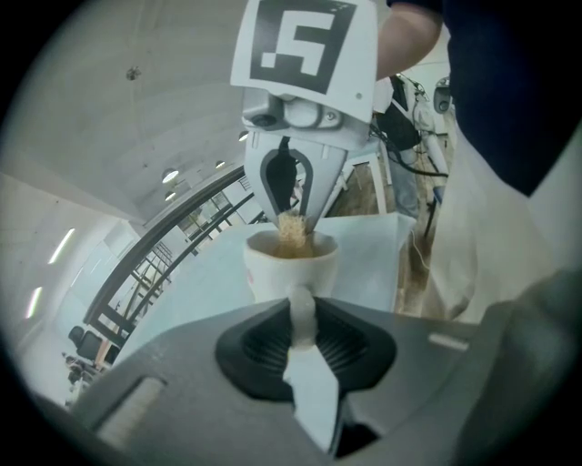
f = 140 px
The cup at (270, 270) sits 0.119 m from the camera.
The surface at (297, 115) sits 0.077 m from the camera.
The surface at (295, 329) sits 0.096 m from the camera.
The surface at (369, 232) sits 0.224 m from the camera.
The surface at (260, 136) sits 0.106 m from the camera.
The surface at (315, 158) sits 0.103 m from the camera.
